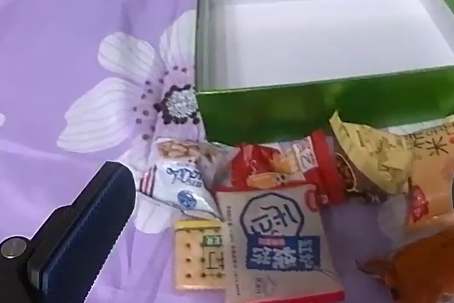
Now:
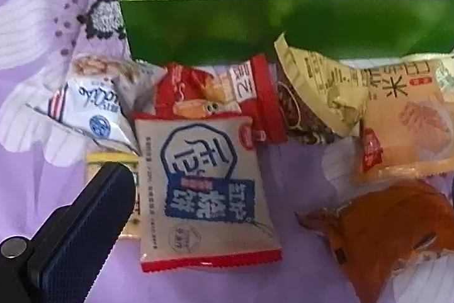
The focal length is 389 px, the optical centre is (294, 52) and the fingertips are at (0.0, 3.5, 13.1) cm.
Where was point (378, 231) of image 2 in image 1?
[425, 270]
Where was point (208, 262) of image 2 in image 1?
out of view
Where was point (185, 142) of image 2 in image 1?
[260, 208]
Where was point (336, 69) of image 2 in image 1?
[383, 138]
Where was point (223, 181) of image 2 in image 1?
[293, 238]
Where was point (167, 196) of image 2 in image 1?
[247, 253]
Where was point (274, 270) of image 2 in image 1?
out of view
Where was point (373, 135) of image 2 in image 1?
[420, 190]
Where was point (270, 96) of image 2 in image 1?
[329, 165]
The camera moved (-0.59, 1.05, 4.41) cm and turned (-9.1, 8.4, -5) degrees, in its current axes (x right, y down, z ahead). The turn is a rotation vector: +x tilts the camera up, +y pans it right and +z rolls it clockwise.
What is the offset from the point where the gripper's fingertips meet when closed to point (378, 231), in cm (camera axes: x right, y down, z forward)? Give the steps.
Same point in image 1: (425, 270)
Lens distortion: too large to triangulate
Depth by eye ≈ 17.7 cm
Right of the camera ≈ 4.2 cm
Down from the camera ≈ 9.0 cm
From the fingertips = (right, down, depth) - fingertips = (4.2, 9.0, 17.7) - (0.0, 3.5, 13.1) = (4.2, 5.5, 4.6) cm
Between the fingers? no
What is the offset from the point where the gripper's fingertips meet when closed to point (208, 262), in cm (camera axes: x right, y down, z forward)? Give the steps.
Same point in image 1: out of view, so can't triangulate
Depth by eye ≈ 17.0 cm
Right of the camera ≈ -4.3 cm
Down from the camera ≈ 10.5 cm
From the fingertips = (right, down, depth) - fingertips = (-4.3, 10.5, 17.0) - (0.0, 3.5, 13.1) = (-4.3, 7.0, 3.9) cm
Between the fingers? no
